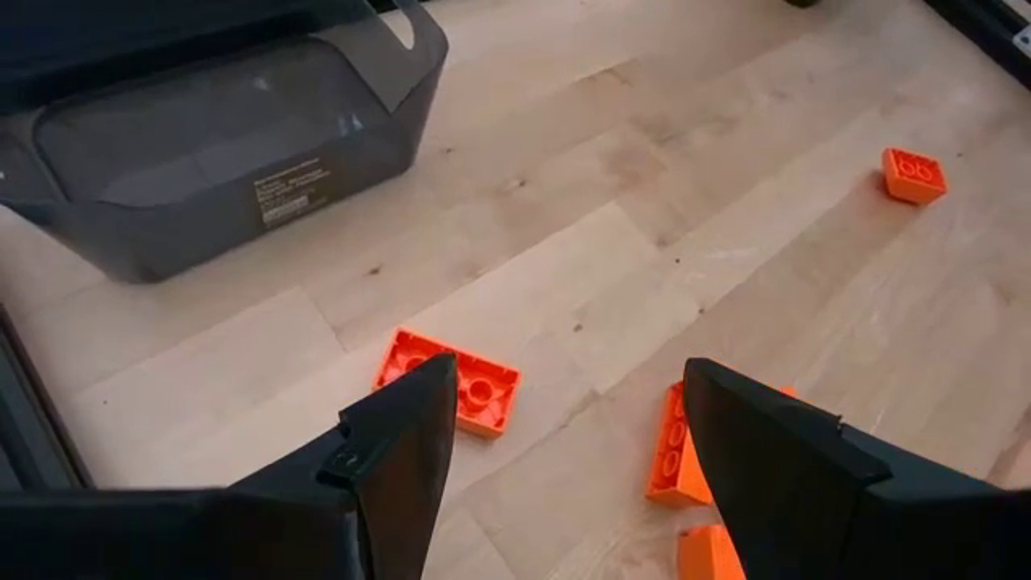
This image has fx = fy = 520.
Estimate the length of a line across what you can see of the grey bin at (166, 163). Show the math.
Actual size ≈ 17.8 cm
Opposite edges: (27, 219), (438, 73)
Apparent size = √((438 - 27)² + (219 - 73)²) = 436 px
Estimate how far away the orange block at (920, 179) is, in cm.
40.0
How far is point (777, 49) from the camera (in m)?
0.474
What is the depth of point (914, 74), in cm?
51.6
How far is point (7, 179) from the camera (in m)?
0.261
